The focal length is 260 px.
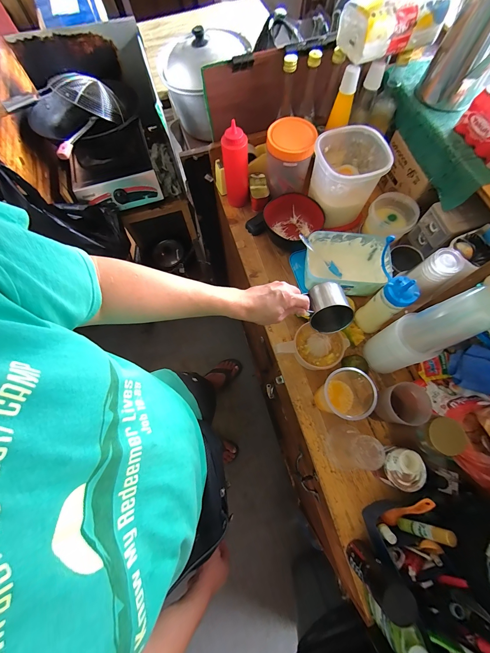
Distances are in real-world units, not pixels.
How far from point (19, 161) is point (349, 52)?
92.8 cm

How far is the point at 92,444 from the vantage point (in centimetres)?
21.9

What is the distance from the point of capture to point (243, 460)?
133.1 centimetres

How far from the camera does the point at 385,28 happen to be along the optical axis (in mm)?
524

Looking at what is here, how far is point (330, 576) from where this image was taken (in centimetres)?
98.0

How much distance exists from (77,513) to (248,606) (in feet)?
4.794

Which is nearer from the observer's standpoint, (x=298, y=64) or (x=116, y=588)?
(x=116, y=588)

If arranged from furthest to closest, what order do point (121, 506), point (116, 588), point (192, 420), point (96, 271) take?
1. point (192, 420)
2. point (96, 271)
3. point (121, 506)
4. point (116, 588)

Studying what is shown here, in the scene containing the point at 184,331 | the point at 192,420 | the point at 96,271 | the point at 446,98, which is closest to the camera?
the point at 96,271

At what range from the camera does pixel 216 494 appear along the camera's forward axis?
1.561 ft

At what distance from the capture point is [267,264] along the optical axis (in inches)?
28.77

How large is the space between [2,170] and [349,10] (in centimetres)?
92.1

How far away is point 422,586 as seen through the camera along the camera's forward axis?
1.358ft

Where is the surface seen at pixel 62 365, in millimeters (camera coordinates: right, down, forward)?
(-153, 33, 216)

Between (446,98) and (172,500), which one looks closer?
(172,500)

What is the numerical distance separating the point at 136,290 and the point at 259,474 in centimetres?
125.4

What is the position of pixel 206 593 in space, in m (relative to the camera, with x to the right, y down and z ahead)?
(-0.070, 0.493, 0.477)

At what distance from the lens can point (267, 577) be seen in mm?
1176

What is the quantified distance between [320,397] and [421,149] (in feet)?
2.157

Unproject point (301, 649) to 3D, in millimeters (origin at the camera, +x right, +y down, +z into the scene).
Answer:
(153, 872, 699)

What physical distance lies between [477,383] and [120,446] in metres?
0.672

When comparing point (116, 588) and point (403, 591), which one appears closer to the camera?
point (116, 588)

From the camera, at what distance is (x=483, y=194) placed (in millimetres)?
536
